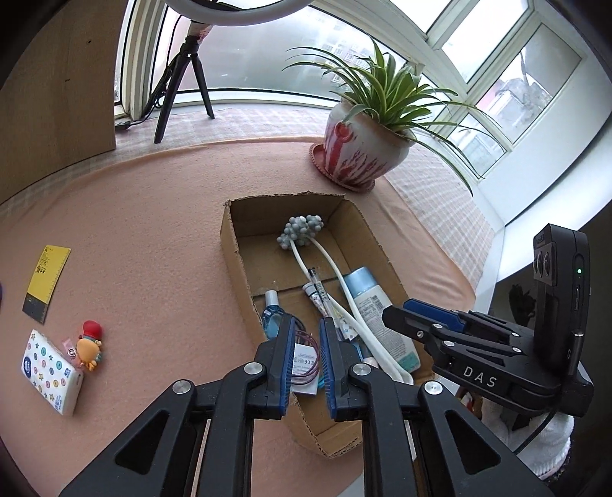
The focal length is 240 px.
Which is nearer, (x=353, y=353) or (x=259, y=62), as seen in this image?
(x=353, y=353)

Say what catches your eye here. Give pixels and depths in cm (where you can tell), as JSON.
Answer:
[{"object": "orange toy", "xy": [90, 346]}, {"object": "tissue pack", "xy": [49, 370]}, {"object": "potted spider plant", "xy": [359, 153], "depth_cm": 34.7}, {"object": "open cardboard box", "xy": [229, 244], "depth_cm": 22.0}, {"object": "yellow ruler", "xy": [46, 278]}]

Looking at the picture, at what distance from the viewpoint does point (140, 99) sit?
11.39 inches

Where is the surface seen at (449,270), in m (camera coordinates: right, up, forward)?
(0.308, -0.021, 0.446)

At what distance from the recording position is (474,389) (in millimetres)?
88

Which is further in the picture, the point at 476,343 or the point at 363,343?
the point at 363,343

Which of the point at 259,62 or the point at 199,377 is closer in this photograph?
the point at 199,377

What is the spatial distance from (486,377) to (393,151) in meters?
0.35

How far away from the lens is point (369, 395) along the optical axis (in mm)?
66

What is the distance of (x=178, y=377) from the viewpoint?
6.96 inches

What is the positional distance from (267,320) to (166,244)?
146mm

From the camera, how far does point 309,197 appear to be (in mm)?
277

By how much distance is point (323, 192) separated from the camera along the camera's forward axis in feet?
1.30

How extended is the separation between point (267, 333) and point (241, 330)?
30 millimetres

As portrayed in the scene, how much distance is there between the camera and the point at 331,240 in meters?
0.33

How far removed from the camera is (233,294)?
0.799ft

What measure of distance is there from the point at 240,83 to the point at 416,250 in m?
0.57

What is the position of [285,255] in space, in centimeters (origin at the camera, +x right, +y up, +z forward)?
(-2.7, 0.6, 29.0)
